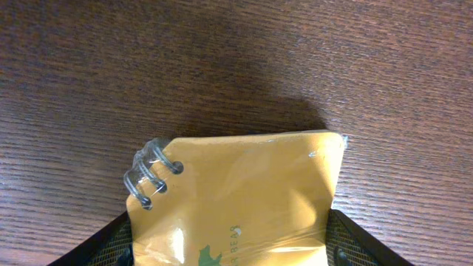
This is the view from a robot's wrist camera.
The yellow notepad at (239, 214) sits 0.011 metres from the gripper's fingertips.
